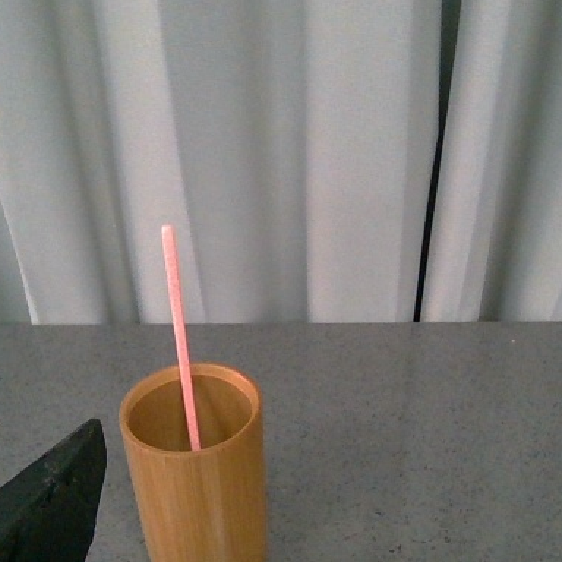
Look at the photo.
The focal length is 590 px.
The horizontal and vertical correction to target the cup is 5.4 centimetres to the left and 18.1 centimetres down.
